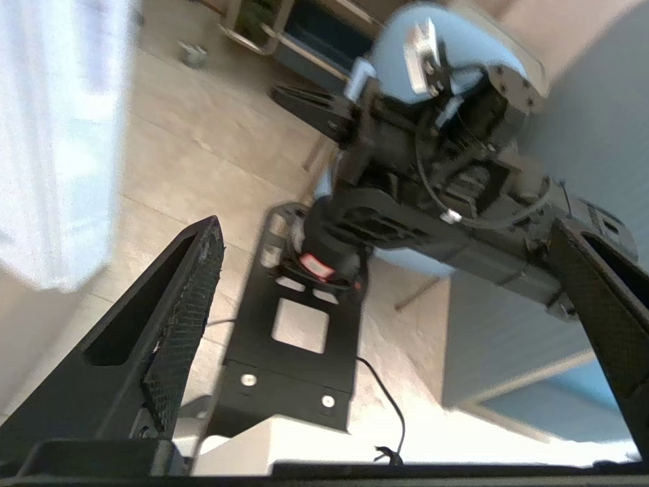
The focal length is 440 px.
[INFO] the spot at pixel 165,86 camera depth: 6 ft.
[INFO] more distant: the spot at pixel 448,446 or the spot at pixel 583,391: The spot at pixel 448,446.
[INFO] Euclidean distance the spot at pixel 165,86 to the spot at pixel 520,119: 6 ft.
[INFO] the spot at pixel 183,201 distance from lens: 5 ft.
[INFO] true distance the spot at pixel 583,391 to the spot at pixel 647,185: 2 ft.
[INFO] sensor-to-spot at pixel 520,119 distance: 1 ft.
